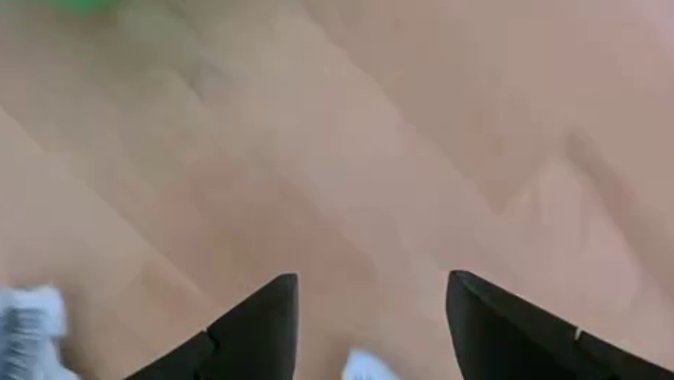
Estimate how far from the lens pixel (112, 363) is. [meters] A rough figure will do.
0.15 meters
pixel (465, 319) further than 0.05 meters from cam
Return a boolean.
true
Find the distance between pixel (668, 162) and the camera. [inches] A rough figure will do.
7 inches
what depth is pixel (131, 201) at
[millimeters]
154 millimeters
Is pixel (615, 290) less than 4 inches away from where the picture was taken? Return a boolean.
false
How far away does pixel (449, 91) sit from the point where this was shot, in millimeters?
171 millimeters
